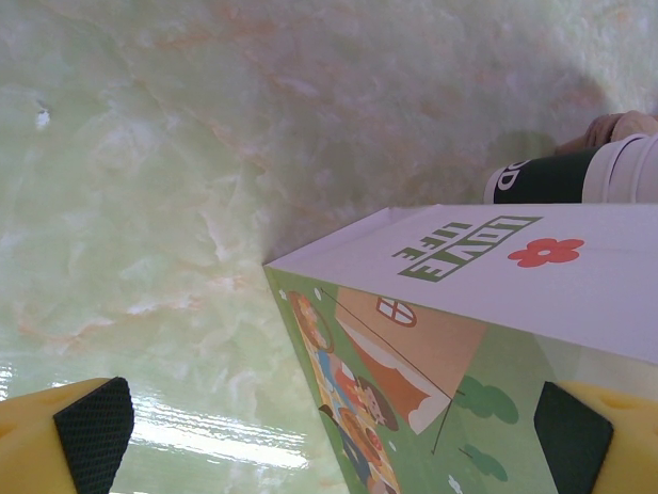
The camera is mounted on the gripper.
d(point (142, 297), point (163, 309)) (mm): 14
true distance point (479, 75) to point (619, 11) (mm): 242
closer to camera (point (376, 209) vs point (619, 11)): point (376, 209)
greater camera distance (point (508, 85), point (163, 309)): point (508, 85)
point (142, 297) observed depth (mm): 238
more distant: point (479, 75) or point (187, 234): point (479, 75)
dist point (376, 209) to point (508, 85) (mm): 184
